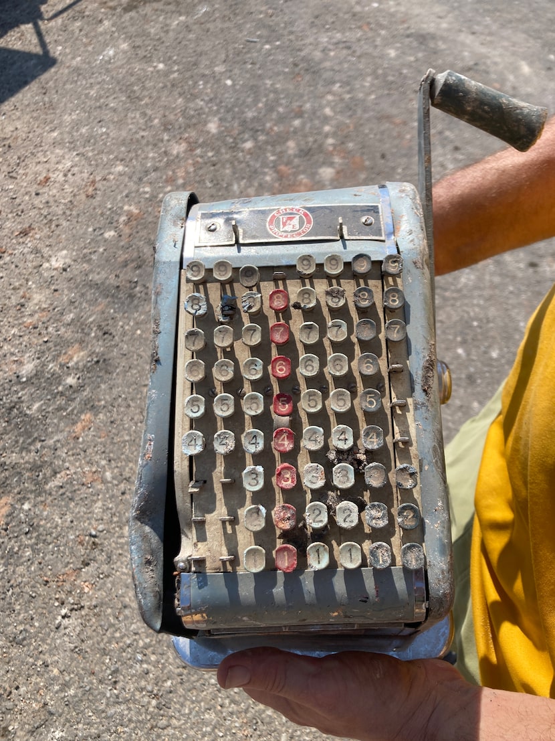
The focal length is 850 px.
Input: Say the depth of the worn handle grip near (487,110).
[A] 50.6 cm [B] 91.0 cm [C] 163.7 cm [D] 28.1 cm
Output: A
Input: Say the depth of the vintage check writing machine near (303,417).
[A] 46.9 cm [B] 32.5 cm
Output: A
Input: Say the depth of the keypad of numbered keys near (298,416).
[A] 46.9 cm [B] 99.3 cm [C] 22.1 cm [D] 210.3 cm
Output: A
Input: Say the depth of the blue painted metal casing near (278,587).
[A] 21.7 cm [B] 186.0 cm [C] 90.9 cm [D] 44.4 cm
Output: D
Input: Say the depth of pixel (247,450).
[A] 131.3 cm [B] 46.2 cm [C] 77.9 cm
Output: B
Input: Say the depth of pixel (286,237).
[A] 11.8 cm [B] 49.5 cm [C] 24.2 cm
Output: B
